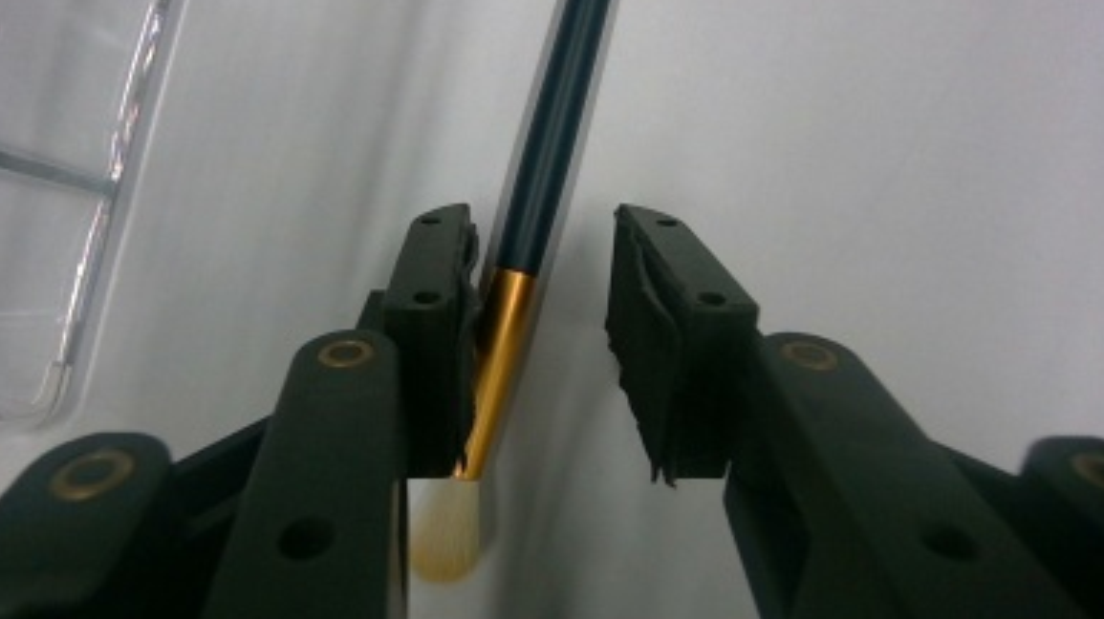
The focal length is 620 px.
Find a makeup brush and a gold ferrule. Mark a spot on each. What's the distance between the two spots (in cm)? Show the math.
Makeup brush: at (445, 548), depth ~ 10.3 cm
Gold ferrule: at (511, 288), depth ~ 10.3 cm
Difference across the image ~ 4.5 cm
Depth difference = 10.3 - 10.3 = 0.0 cm
Distance = sqrt(difference across the image**2 + depth difference**2) = sqrt(4.5**2 + 0.0**2) = 4.5 cm
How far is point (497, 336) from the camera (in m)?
0.104
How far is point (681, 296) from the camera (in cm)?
7.5
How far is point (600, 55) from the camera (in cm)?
11.0
